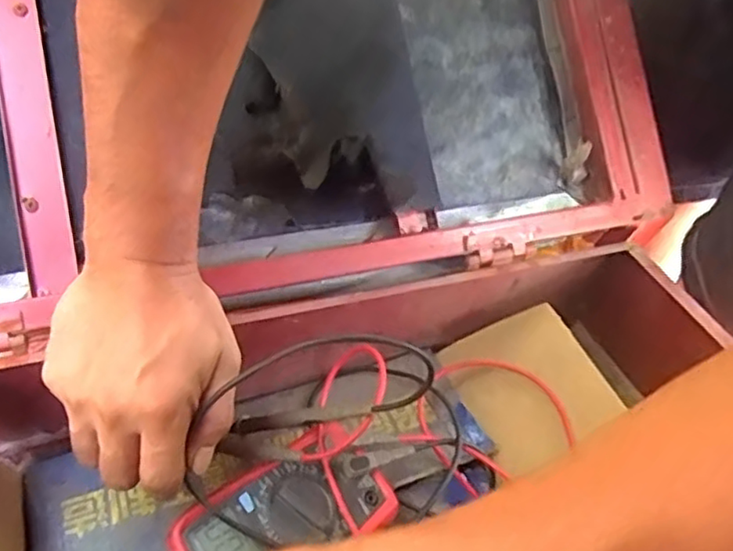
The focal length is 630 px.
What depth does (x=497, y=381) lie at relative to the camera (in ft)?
1.598

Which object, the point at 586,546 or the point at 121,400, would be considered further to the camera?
the point at 121,400

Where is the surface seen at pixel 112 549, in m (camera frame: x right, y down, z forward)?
(-0.162, 0.175, 0.385)

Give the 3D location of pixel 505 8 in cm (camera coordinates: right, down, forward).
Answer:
(10.5, -21.0, 51.7)

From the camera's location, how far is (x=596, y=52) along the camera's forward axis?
1.677ft

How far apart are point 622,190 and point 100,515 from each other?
440mm

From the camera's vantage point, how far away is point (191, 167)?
0.981 feet

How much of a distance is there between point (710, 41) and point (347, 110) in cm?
32.2

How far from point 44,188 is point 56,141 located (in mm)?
31

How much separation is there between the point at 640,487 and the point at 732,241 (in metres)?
0.371

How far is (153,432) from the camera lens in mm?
303

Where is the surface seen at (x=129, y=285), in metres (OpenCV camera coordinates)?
(-0.125, 0.006, 0.314)

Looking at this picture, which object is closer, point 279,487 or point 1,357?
point 1,357

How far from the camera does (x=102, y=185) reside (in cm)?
29.6

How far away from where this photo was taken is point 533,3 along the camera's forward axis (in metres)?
0.523

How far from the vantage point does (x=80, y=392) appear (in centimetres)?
30.5

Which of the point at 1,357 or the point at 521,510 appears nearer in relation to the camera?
the point at 521,510

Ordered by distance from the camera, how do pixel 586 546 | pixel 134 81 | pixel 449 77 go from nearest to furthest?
pixel 586 546, pixel 134 81, pixel 449 77

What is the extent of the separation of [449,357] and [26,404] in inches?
12.03

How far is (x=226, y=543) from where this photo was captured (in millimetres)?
363

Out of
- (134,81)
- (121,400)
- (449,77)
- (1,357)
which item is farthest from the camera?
(449,77)

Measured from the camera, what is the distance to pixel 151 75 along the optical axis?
25.9 cm

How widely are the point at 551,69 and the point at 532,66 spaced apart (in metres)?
0.015
